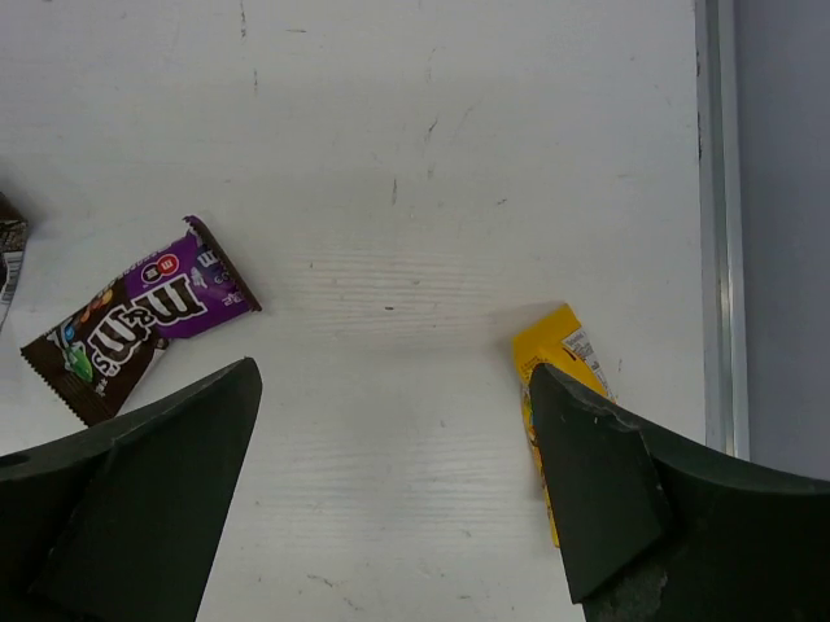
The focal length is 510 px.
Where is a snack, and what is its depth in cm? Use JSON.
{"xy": [183, 290], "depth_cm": 26.2}
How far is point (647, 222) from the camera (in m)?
0.306
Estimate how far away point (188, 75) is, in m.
0.291
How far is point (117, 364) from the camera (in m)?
0.264
